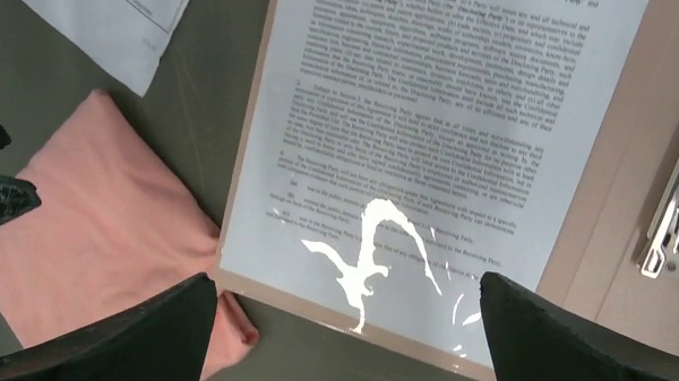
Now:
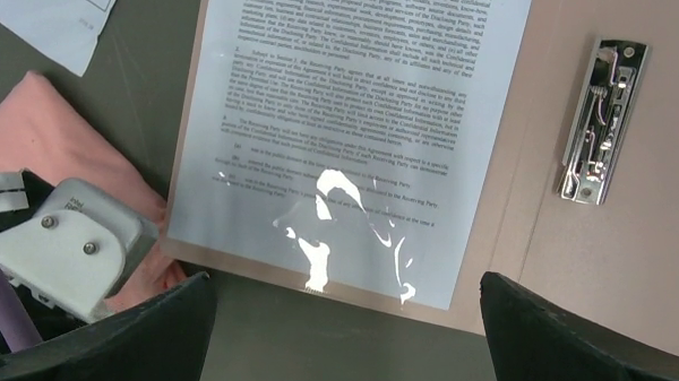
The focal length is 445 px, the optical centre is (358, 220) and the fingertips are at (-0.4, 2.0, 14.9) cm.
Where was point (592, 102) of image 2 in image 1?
out of view
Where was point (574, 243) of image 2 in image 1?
[651, 319]
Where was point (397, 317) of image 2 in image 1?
[448, 371]
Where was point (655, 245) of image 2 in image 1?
out of view
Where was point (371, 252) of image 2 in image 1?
[427, 305]
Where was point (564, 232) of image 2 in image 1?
[640, 306]
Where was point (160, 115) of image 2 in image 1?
[217, 144]
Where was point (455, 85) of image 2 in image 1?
[532, 138]
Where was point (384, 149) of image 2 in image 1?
[447, 200]
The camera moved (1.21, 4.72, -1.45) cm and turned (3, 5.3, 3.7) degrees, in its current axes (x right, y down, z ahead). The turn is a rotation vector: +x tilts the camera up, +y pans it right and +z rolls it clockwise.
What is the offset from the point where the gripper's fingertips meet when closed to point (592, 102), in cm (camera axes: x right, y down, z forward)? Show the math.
Match in image 1: out of view, so can't triangulate
Depth ≈ 26.8 cm
Right of the camera ≈ 14.3 cm
Down from the camera ≈ -7.2 cm
From the fingertips = (right, down, depth) - fingertips = (14.3, -7.2, 26.8) - (-0.4, 2.0, 14.9) = (14.7, -9.2, 11.9) cm
Between the fingers? no
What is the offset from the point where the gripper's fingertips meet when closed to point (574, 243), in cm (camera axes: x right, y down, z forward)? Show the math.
Match in image 1: (651, 319)
Lens distortion: small
Without the rotation = (651, 319) rotated by (-3, -5.3, -3.7) degrees = (604, 321)
Shift in y = 321 - 243 = 78 px
Pixels from centre = 321 - 220 = 101 px
Depth = (focal length * move down - pixels from centre * move ahead) / shift = (445 * 4.72 - 101 * (-1.45)) / 78 = (2100.4 - (-146.45)) / 78 = 2246.85 / 78 = 28.8 cm
Right of the camera = (x - centre x) * depth / focal length = (574 - 358) * 28.8 / 445 = 14.0 cm
Down from the camera = (y - centre y) * depth / focal length = (243 - 220) * 28.8 / 445 = 1.5 cm
From the fingertips = (right, down, depth) - fingertips = (14.0, 1.5, 28.8) - (-0.4, 2.0, 14.9) = (14.4, -0.5, 13.9) cm
Between the fingers? no
